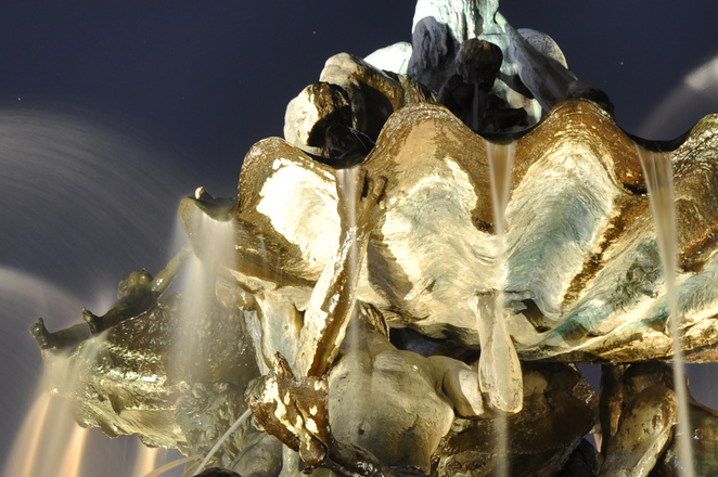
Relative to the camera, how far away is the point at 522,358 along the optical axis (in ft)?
29.7

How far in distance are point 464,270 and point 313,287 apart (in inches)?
43.4

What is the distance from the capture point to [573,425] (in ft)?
28.7

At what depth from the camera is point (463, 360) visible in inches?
360

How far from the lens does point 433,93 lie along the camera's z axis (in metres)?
9.56

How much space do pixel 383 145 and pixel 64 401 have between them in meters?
5.16

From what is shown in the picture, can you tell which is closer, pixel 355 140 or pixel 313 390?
pixel 313 390

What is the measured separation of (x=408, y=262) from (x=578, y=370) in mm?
2255

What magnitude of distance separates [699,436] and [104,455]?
10608 mm

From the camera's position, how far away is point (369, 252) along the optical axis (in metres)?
7.72

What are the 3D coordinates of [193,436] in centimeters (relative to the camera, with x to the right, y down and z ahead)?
(-151, 183, 1031)

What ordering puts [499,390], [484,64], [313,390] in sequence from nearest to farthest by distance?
1. [313,390]
2. [499,390]
3. [484,64]

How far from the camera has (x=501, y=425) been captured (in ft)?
27.2

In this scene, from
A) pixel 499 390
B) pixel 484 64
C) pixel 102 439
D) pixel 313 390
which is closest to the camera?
pixel 313 390

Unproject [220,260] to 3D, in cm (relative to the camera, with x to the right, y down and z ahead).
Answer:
(-98, 16, 802)

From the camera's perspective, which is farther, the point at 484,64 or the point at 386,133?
the point at 484,64

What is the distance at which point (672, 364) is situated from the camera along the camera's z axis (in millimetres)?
8424

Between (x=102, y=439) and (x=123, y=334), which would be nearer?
(x=123, y=334)

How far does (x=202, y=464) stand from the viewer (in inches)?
395

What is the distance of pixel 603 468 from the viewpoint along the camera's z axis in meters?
7.70

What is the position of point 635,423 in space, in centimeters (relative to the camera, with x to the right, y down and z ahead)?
(202, 135, 791)

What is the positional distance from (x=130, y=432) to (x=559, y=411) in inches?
167

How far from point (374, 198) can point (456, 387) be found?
1.54 metres
